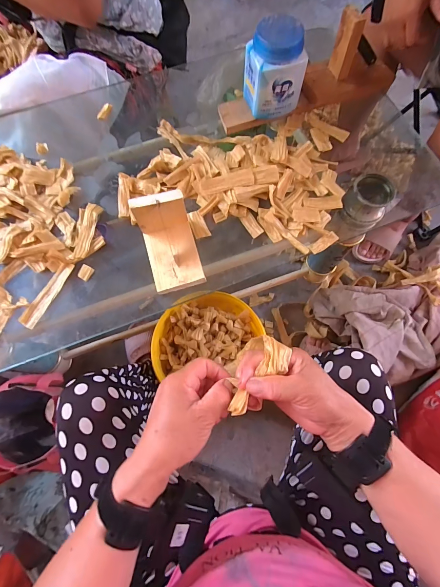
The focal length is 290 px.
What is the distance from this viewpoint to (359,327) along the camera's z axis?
73.5cm

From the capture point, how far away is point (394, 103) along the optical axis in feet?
3.574

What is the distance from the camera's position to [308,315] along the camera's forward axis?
2.921ft

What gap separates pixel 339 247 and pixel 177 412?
1.737 feet

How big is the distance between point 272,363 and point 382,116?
125.7cm

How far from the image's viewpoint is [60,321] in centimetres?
44.7

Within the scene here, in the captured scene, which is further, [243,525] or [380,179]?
[380,179]

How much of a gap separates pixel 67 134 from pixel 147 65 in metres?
0.296

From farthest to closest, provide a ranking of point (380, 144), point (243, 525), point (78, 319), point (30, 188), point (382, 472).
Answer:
1. point (380, 144)
2. point (30, 188)
3. point (78, 319)
4. point (243, 525)
5. point (382, 472)

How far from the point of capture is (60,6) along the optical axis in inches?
23.04

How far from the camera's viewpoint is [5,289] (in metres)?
0.454

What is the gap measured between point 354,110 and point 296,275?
0.537 meters

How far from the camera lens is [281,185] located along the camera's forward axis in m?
0.493

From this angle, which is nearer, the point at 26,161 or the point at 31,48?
the point at 26,161

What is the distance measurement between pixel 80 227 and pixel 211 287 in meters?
0.243

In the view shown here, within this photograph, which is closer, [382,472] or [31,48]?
[382,472]

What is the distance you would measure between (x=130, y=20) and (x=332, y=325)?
0.914m

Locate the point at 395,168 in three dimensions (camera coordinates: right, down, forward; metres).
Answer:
(0.614, -0.438, 1.024)

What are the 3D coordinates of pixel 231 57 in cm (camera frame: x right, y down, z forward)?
(2.6, -55.1, 68.3)

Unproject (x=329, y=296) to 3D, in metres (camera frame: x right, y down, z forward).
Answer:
(0.319, 0.008, 0.852)

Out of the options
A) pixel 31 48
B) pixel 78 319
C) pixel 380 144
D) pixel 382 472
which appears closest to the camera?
pixel 382 472

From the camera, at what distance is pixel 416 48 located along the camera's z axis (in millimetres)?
665

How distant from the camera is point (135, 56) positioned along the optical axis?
0.732 metres
